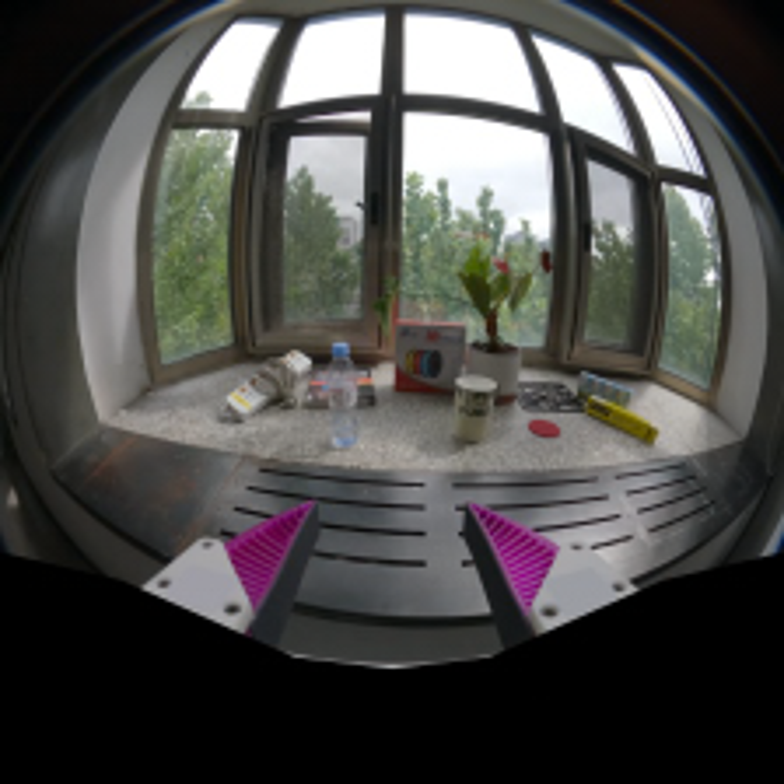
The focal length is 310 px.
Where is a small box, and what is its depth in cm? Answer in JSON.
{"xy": [428, 358], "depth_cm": 89.8}
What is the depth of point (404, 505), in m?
0.485
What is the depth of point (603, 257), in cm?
99.8
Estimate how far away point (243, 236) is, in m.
0.991
